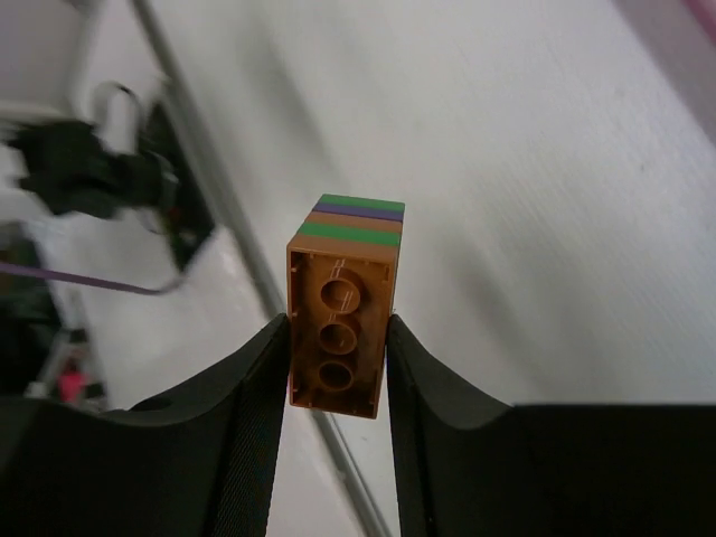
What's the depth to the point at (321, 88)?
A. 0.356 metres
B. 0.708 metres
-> A. 0.356 metres
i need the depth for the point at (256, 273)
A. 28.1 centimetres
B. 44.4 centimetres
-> B. 44.4 centimetres
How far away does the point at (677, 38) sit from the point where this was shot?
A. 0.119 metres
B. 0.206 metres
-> B. 0.206 metres
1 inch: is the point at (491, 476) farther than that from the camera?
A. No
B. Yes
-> B. Yes
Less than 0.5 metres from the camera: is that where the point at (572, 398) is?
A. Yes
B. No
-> A. Yes
